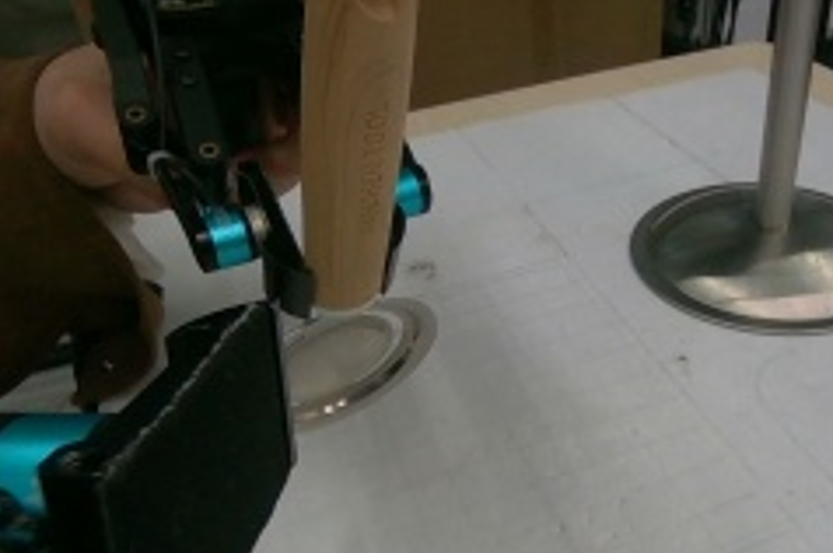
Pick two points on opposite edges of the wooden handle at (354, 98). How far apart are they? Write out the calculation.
Physical span ≈ 2.2 cm
Edges: (301, 95), (406, 101)
Span in the image = √((406 - 301)² + (101 - 95)²) = 105 px
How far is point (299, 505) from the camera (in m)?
0.30
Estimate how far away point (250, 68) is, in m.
0.25
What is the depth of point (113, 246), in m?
0.31
